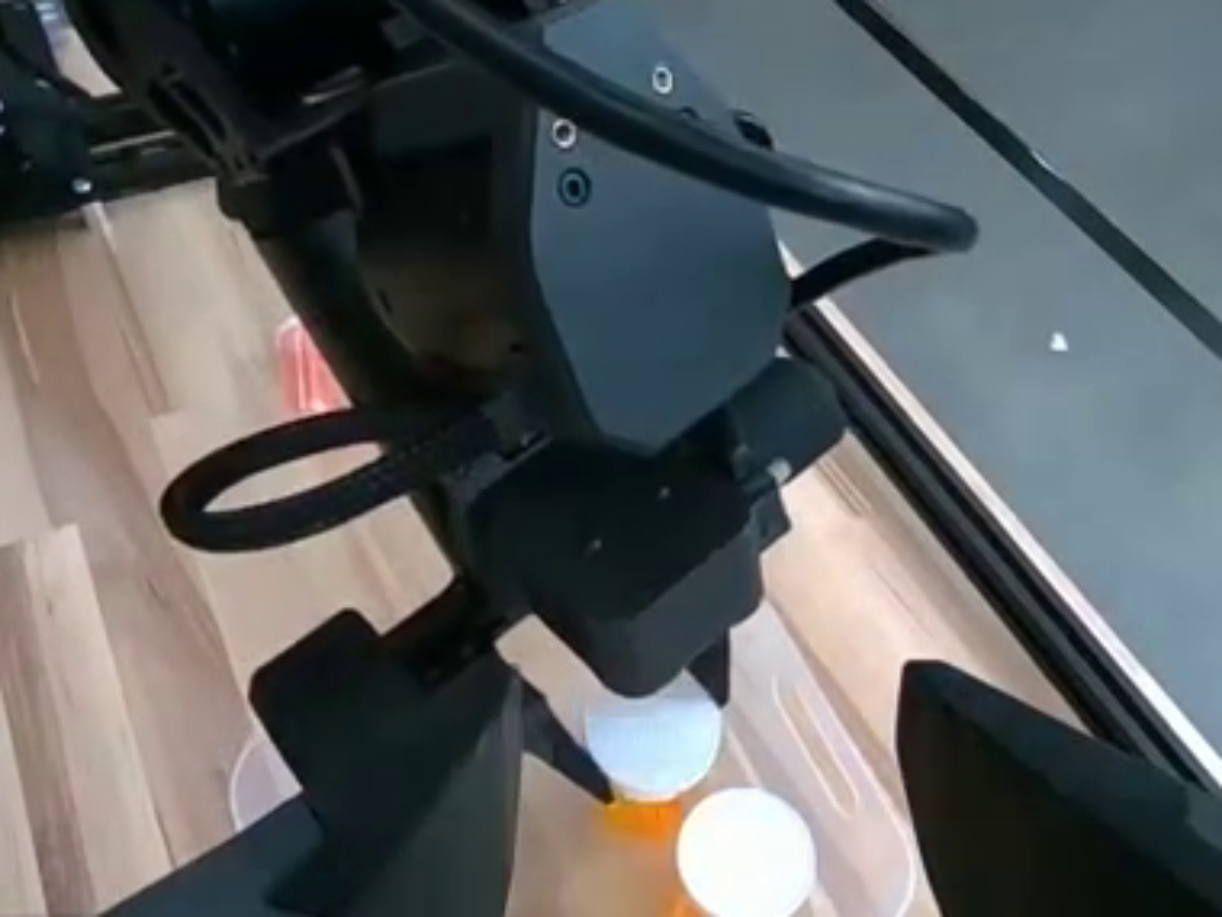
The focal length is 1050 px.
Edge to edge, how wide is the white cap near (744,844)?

around 4.4 cm

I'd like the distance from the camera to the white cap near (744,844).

around 34.3 cm

